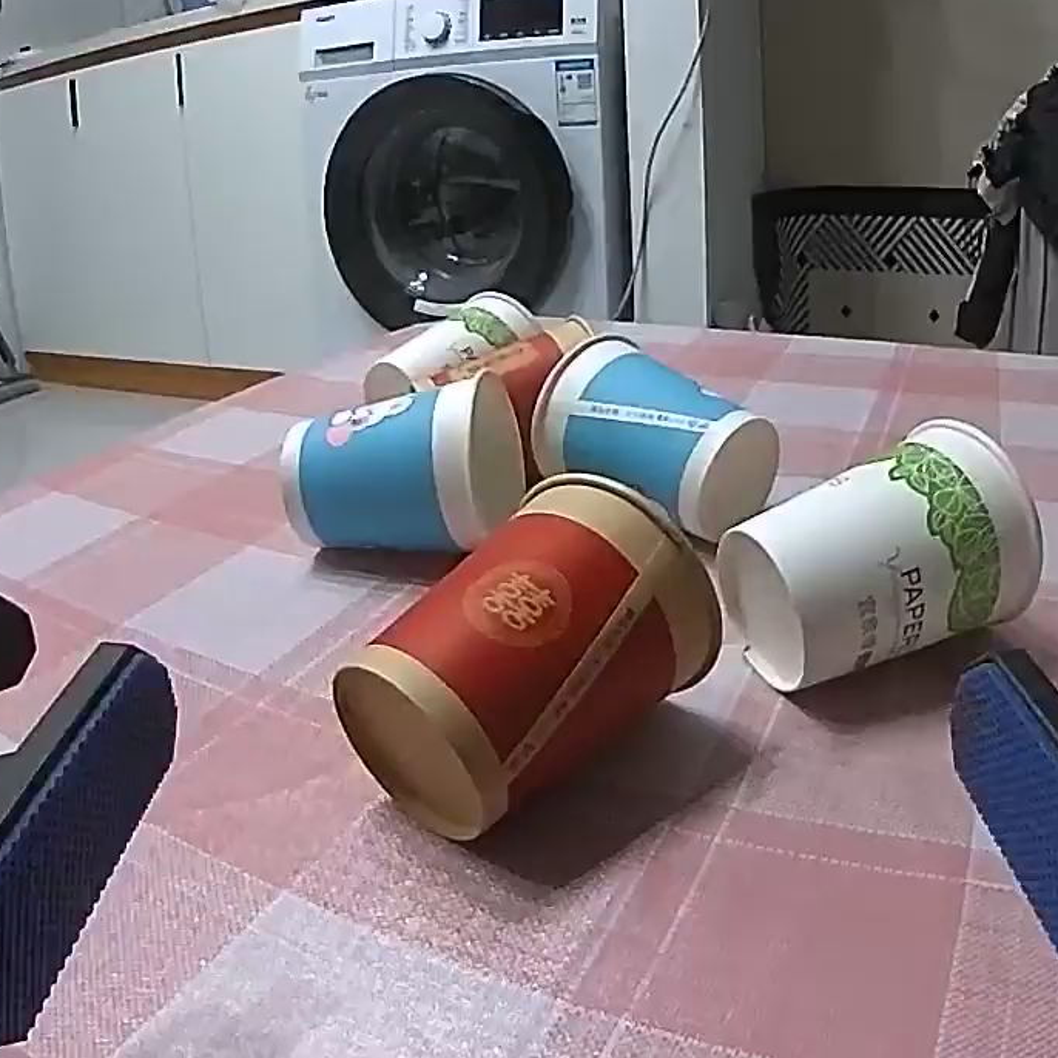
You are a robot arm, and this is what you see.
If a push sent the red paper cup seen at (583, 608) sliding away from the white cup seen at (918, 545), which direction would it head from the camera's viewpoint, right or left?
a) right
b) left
b)

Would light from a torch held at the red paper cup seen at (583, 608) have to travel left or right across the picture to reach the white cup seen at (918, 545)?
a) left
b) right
b)

